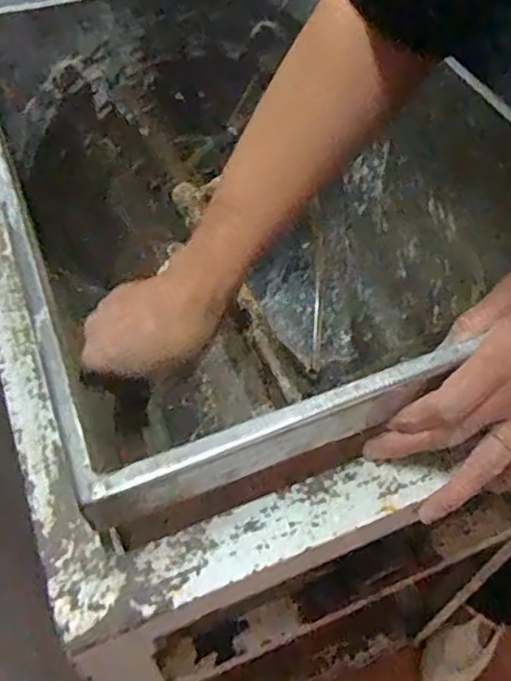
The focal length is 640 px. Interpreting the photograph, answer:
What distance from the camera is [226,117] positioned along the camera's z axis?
735 mm

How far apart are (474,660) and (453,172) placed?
787 millimetres

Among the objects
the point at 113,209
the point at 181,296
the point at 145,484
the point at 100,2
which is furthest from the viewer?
the point at 113,209

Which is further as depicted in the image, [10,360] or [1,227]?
[1,227]

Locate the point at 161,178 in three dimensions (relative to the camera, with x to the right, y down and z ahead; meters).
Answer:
(-0.112, -0.192, 0.763)

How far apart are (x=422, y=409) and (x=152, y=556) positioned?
0.542ft

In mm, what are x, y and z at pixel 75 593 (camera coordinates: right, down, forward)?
(-93, 130, 337)

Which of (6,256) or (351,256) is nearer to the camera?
(6,256)

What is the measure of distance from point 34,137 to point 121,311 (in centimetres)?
31.2

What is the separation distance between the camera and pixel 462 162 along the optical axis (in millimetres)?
568

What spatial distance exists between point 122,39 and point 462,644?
986 mm

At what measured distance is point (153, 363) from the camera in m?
0.447

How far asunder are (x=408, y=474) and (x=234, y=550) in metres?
0.111

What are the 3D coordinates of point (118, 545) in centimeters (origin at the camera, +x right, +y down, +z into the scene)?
(-7.4, 11.0, 35.3)

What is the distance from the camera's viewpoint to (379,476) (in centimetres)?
37.8

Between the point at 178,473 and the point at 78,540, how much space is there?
8.2 cm

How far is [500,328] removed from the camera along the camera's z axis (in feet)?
1.121

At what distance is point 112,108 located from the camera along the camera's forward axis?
0.674 metres

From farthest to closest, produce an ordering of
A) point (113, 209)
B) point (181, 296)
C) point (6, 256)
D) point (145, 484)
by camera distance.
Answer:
point (113, 209)
point (6, 256)
point (181, 296)
point (145, 484)

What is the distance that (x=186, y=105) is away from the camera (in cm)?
70.6

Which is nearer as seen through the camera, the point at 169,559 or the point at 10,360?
the point at 169,559

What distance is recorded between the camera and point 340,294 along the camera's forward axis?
32.13 inches

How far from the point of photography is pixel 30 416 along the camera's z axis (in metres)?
0.398
